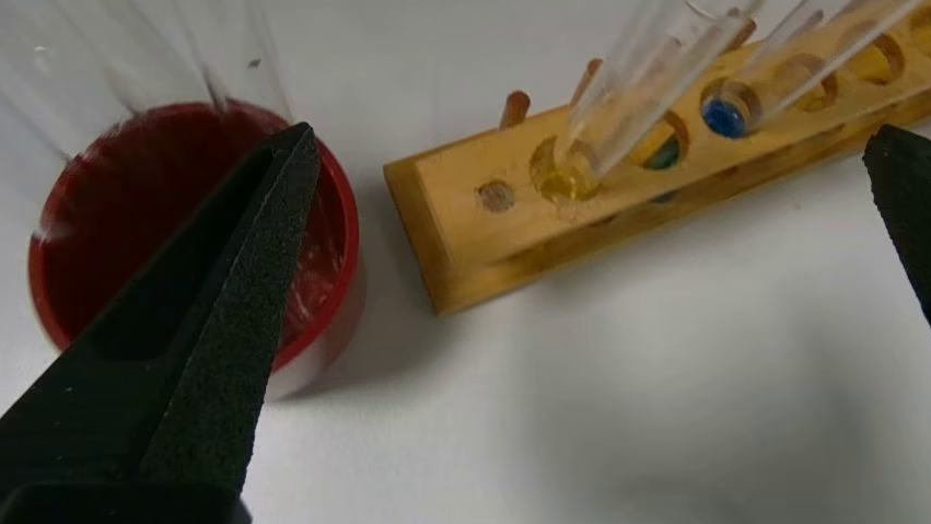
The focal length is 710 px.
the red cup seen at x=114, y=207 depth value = 20 centimetres
